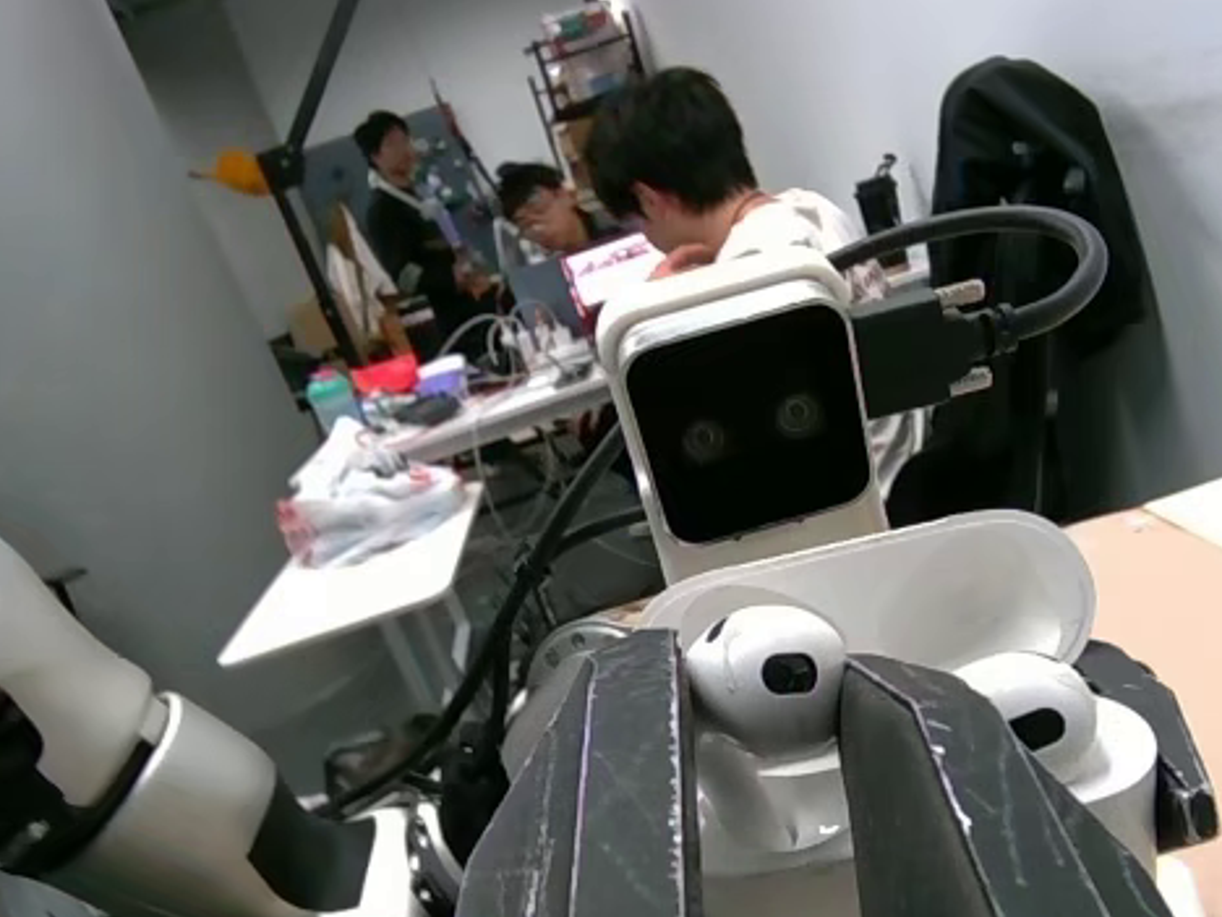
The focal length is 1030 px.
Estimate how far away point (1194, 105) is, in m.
1.06
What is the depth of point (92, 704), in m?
0.29
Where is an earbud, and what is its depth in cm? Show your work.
Position in the image: (763, 667)
Opposite edges: (765, 607), (765, 756)
Size in the image = 756 - 607 = 149 px
True size: about 1.5 cm
Distance from the camera = focal length * true size / size in the image = 1030 * 1.5 / 149 = 10.4 cm
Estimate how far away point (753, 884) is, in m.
0.12
